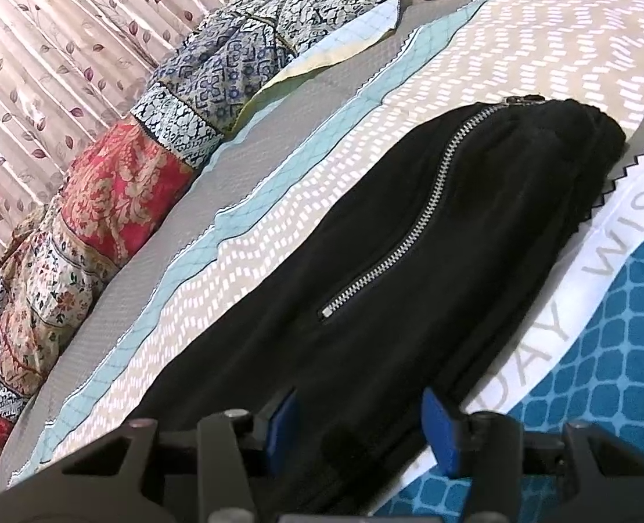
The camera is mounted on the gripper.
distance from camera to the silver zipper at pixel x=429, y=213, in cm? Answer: 22.0 centimeters.
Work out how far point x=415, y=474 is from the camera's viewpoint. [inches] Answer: 5.9 inches.
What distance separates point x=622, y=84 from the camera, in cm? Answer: 18.7 centimeters.
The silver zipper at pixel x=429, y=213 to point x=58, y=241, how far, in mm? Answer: 732 millimeters.
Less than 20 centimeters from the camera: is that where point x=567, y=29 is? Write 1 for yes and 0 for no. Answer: 0
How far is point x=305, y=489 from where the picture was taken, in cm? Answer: 16.4 centimeters.
